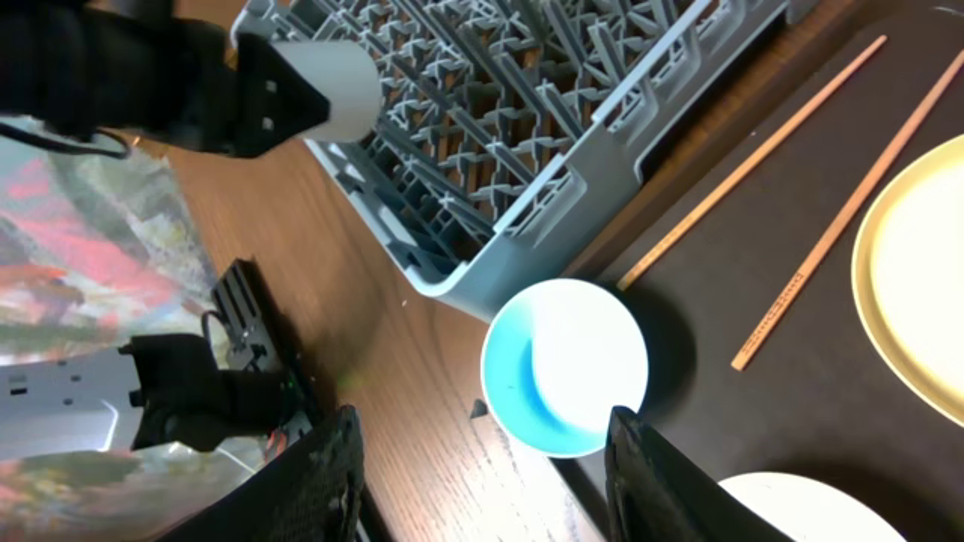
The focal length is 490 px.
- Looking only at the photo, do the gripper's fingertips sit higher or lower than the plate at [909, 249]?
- Lower
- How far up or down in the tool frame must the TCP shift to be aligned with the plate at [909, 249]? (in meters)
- Down by 0.037 m
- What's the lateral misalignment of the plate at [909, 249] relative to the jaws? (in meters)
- Right by 0.253 m
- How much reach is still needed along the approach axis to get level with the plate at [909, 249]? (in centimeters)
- 19.5 cm
